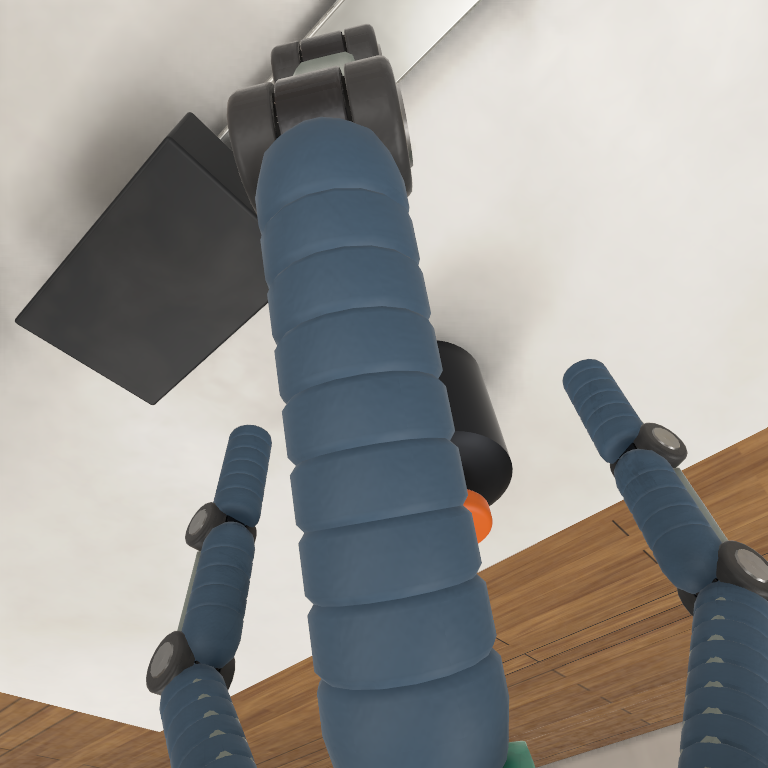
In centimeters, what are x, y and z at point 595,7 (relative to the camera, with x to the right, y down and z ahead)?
(10.6, -18.9, 26.8)

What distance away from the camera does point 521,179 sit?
0.321m

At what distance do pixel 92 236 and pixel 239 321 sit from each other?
7.5 cm

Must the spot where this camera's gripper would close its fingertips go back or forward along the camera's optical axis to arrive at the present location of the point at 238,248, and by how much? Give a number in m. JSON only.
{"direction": "forward", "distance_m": 0.074}

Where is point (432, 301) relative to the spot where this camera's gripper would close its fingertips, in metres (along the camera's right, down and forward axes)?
(0.030, -0.038, 0.195)

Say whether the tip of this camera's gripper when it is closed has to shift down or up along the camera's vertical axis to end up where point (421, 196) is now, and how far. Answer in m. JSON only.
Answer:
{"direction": "up", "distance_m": 0.095}

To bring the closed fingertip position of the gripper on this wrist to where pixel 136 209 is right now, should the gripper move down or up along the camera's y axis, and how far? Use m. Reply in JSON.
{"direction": "up", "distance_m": 0.058}

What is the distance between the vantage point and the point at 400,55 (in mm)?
263

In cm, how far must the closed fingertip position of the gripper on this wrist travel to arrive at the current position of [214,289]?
12.6

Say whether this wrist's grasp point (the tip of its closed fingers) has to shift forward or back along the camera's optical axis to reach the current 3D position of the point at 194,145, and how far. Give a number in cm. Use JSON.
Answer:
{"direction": "forward", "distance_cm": 5.7}

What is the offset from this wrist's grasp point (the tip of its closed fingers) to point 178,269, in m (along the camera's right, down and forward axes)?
(-0.101, -0.036, 0.079)

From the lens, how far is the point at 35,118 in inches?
11.13

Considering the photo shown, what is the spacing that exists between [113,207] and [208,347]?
0.080 meters

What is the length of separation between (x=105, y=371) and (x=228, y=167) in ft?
0.423

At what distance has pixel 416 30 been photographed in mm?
257

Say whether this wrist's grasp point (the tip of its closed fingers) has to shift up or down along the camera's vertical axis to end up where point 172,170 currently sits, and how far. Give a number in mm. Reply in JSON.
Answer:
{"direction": "up", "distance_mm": 71}

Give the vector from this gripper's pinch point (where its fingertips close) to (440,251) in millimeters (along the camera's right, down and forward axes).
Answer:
(33, -67, 172)

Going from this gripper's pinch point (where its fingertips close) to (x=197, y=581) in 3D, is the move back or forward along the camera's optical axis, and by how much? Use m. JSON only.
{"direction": "back", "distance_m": 0.024}

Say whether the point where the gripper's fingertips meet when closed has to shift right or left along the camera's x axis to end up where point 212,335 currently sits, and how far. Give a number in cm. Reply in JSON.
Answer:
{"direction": "left", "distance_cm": 9.3}

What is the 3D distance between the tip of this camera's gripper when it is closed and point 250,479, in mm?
70
